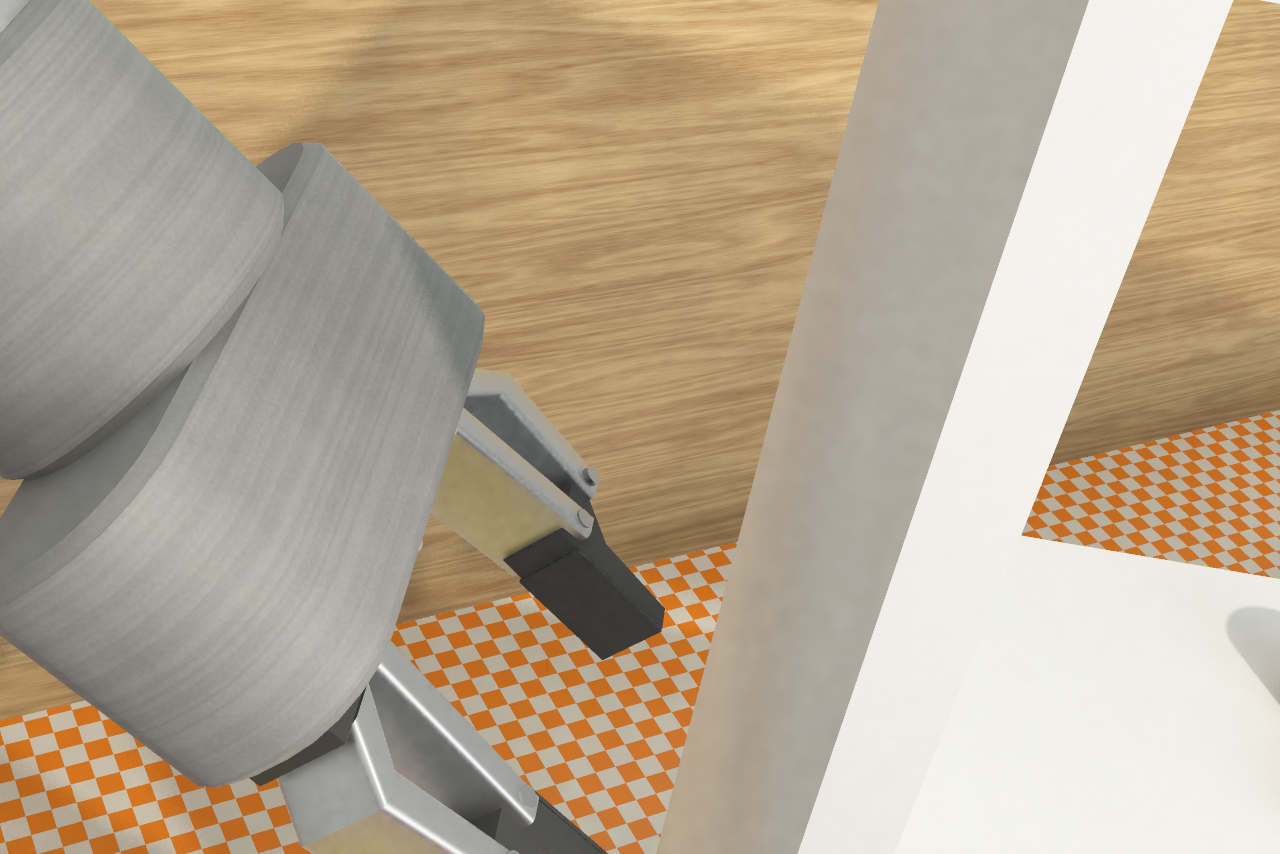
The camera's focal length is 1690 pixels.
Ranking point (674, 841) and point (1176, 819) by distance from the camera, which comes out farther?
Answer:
Point (674, 841) is more distant.
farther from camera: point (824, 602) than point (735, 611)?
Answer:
no
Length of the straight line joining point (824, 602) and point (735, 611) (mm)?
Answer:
Around 128 millimeters.
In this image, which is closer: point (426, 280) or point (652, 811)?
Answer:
Point (426, 280) is nearer.
